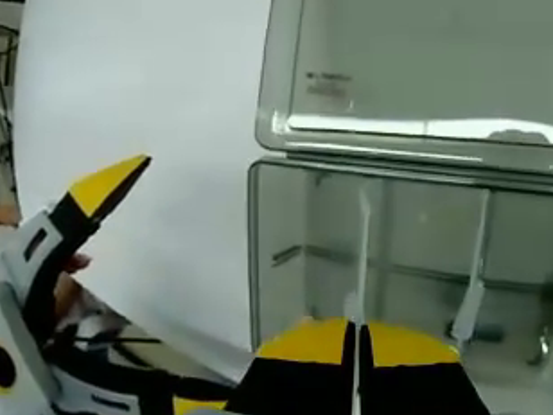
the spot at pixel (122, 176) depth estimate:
19.1 cm
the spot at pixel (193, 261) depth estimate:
29.2 cm
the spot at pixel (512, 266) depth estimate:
15.7 cm
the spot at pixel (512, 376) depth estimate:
16.5 cm
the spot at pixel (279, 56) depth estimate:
17.6 cm
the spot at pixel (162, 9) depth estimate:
27.2 cm
